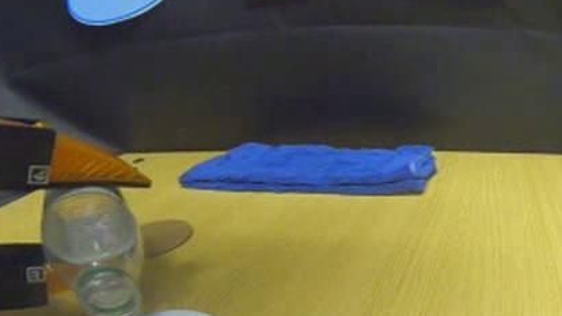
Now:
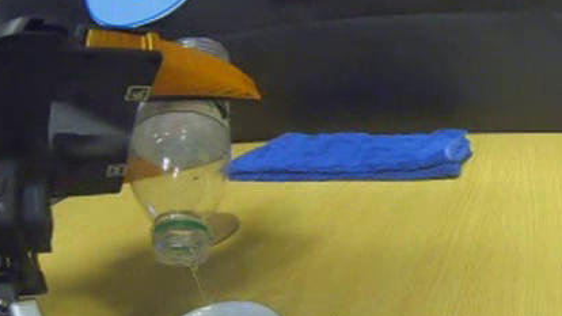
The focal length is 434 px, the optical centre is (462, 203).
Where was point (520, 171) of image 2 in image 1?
[486, 189]
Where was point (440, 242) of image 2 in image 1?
[402, 256]
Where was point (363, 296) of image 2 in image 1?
[320, 309]
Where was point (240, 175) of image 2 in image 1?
[198, 183]
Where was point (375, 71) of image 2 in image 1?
[345, 81]
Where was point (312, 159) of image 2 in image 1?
[275, 168]
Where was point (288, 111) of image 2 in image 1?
[251, 120]
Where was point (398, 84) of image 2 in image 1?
[367, 96]
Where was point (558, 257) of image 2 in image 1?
[525, 274]
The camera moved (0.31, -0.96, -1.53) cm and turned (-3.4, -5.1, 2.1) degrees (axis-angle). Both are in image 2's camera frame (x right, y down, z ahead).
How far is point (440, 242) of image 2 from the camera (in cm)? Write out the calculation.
In image 1: (402, 256)
Lens distortion: too large to triangulate
Depth ~ 43.1 cm
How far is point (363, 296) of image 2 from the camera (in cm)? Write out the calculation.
In image 1: (320, 309)
Lens distortion: too large to triangulate
Depth ~ 34.8 cm
